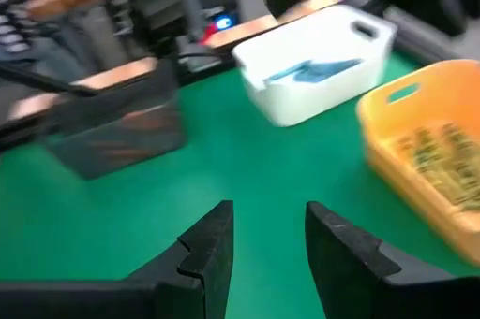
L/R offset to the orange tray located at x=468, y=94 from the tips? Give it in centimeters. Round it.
24 cm right

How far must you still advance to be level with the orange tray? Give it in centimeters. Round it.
25 cm

